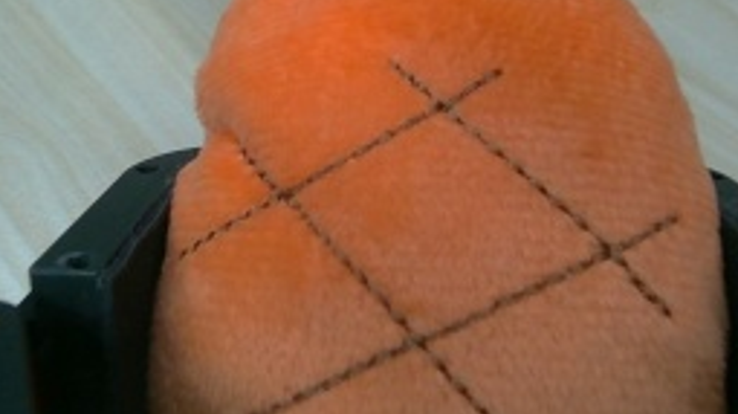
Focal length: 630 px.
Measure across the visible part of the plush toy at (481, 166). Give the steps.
True span ≈ 6.0 cm
Edge pixels: (189, 166), (704, 166)
Apparent span = 704 - 189 = 515 px
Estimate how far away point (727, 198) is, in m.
0.076
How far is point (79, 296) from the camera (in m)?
0.063
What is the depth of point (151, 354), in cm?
7.1
